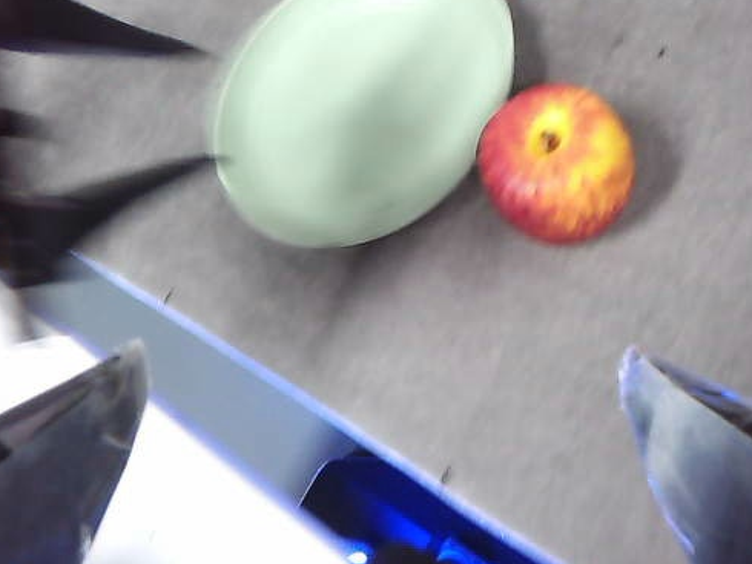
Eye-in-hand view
Q: Lateral shift needed to align the end effector with the apple? No need to be exact.
A: right: 3 inches
Q: Robot self-check: advance 10 inches in gripper direction; still short of the apple? (yes/no)
A: no
Q: Should the TCP slide left or right to align with the green plate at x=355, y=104?
A: left
Q: Compute the distance along the gripper's forward axis from the finger tips to the green plate. No need to be exact.
A: 13 inches
